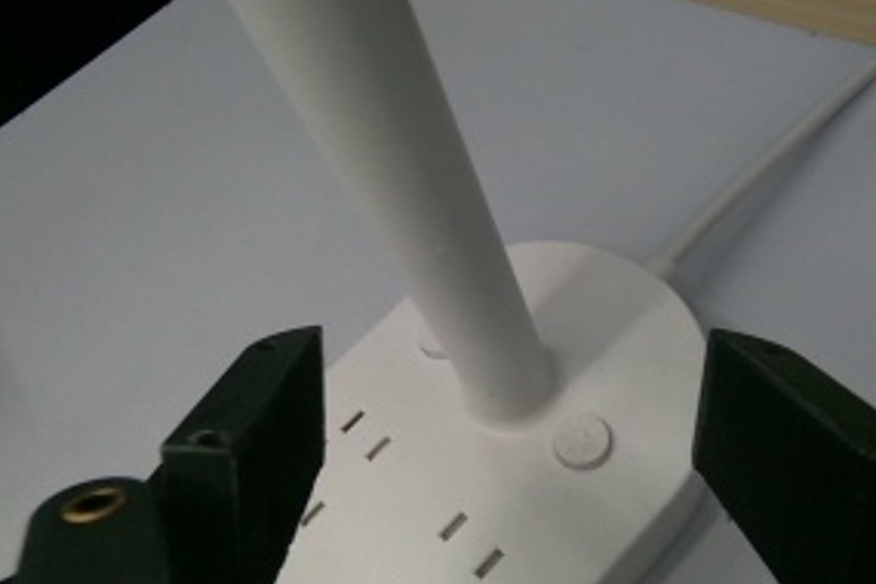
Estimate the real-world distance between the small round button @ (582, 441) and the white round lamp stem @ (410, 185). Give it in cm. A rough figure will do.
8 centimetres
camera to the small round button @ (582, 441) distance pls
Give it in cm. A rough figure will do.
16 centimetres
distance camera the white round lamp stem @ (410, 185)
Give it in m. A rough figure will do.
0.11 metres
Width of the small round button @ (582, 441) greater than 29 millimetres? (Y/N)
N
